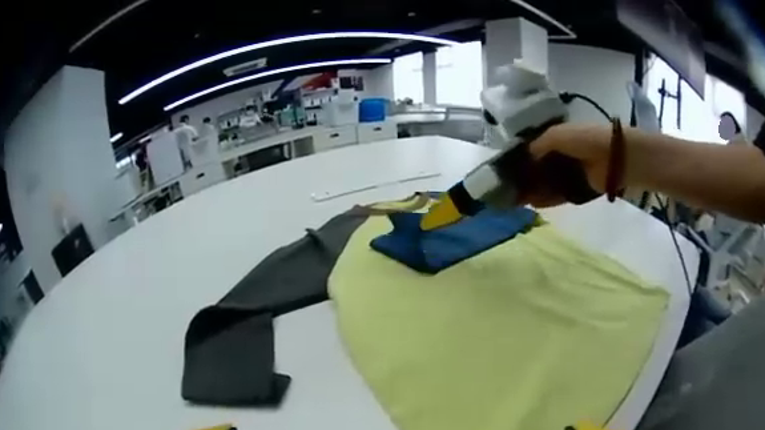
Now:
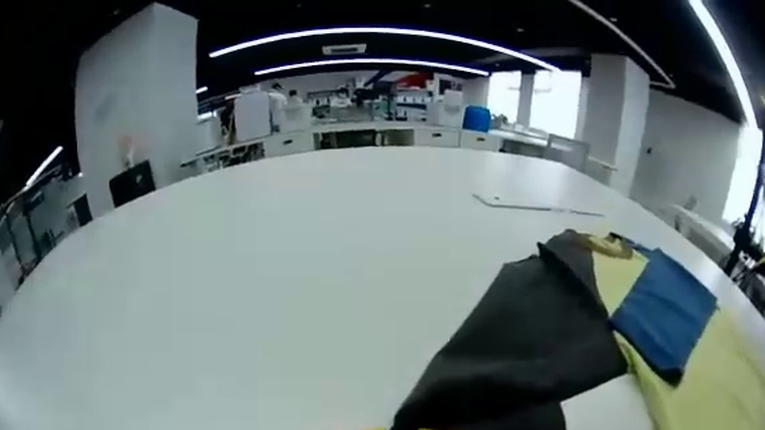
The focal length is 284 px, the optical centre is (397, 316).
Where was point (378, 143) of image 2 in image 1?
[286, 155]
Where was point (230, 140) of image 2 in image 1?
[150, 185]
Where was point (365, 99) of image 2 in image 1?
[274, 110]
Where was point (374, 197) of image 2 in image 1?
[236, 221]
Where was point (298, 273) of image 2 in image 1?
[182, 285]
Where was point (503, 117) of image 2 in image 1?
[408, 100]
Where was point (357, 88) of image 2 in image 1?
[264, 101]
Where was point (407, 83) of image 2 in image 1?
[313, 86]
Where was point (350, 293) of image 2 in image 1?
[203, 288]
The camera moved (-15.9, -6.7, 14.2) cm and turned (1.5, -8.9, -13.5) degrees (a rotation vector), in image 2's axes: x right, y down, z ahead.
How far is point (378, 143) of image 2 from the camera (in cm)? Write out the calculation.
Match in image 1: (286, 155)
Lens distortion: too large to triangulate
Depth ~ 266.9 cm
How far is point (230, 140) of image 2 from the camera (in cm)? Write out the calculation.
Match in image 1: (150, 185)
Lens distortion: too large to triangulate
Depth ~ 150.4 cm
